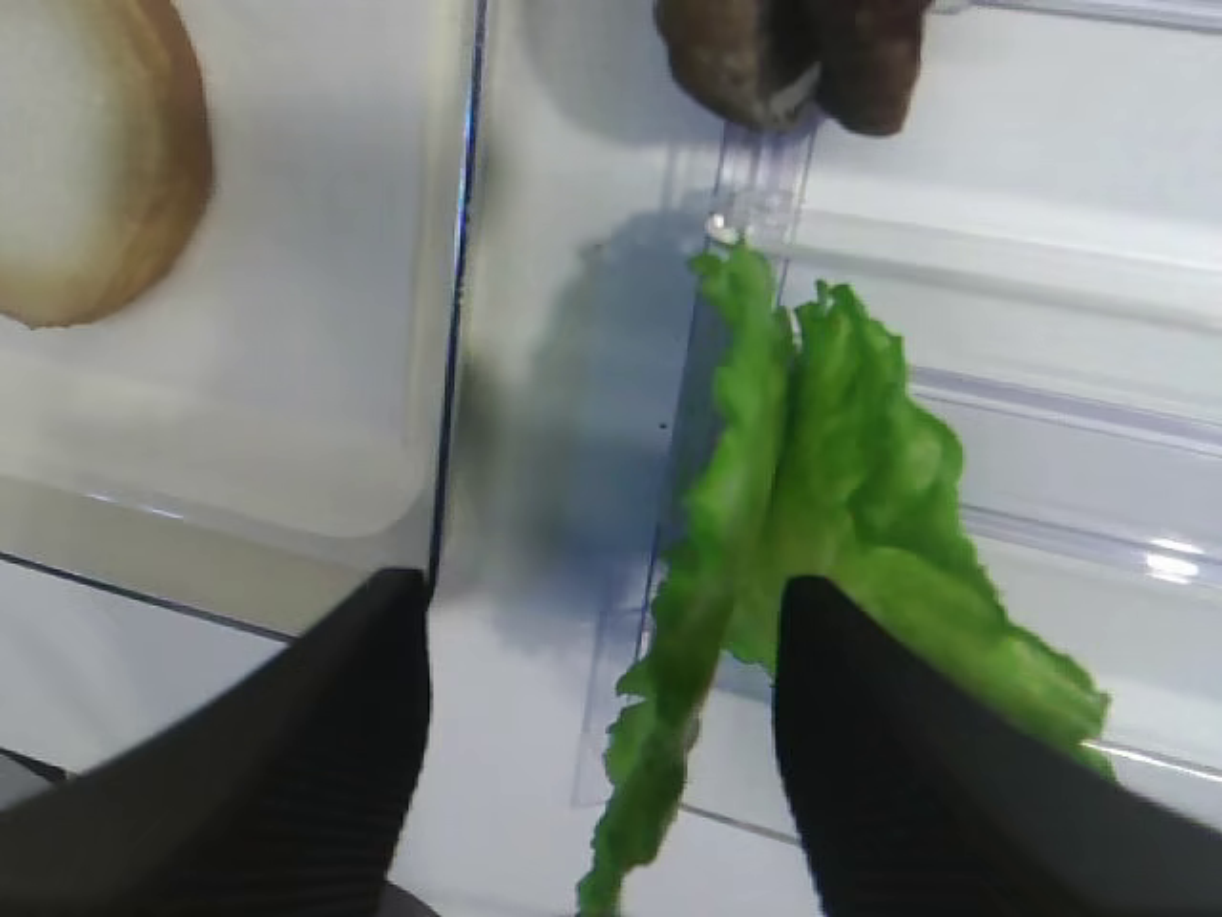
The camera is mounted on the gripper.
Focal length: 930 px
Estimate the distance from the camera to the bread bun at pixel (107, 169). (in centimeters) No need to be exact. around 21 centimetres
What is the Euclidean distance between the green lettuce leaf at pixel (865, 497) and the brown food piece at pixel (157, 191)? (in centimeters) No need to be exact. around 17 centimetres
